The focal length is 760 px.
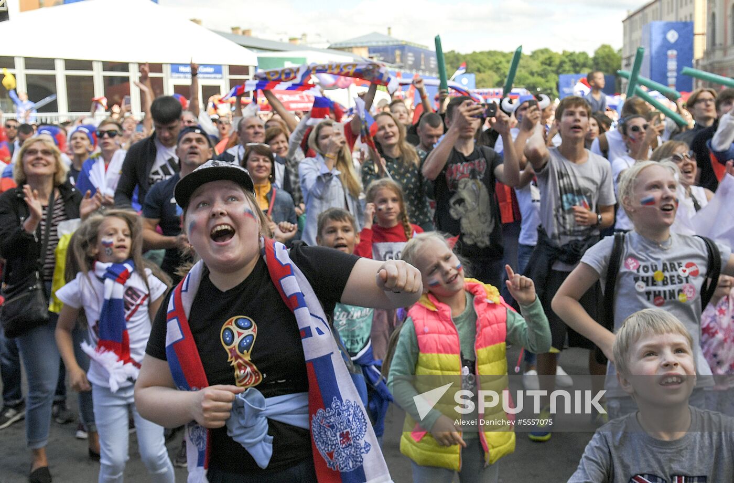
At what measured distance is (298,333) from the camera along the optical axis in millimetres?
2230

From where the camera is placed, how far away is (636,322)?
99.3 inches

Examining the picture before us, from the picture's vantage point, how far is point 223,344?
7.22ft

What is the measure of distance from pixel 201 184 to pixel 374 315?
2.68m

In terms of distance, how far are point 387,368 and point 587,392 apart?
210 centimetres

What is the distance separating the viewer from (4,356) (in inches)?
219

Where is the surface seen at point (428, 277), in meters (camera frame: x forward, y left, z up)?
(3.47, -0.28, -0.17)

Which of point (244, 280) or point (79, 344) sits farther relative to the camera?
point (79, 344)

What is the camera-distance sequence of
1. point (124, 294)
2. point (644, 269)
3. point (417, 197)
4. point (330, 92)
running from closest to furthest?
point (644, 269) → point (124, 294) → point (417, 197) → point (330, 92)

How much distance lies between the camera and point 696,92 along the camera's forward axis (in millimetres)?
7395

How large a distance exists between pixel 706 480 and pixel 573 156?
10.1ft

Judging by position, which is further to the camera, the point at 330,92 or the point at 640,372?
the point at 330,92

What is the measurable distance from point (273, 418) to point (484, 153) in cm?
406

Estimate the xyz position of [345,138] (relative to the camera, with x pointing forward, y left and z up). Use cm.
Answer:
(638, 18, 85)

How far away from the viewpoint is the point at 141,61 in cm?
2783

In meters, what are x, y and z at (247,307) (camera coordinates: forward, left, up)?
(2.23, 0.35, -0.19)

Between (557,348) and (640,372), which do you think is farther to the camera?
(557,348)

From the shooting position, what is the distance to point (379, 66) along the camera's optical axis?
757 centimetres

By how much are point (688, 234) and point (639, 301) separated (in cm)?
67

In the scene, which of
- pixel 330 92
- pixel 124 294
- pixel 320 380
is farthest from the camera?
pixel 330 92

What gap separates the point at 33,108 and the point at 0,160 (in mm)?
15336

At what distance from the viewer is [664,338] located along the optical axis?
2.45 m

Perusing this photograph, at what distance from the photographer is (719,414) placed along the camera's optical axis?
243 centimetres
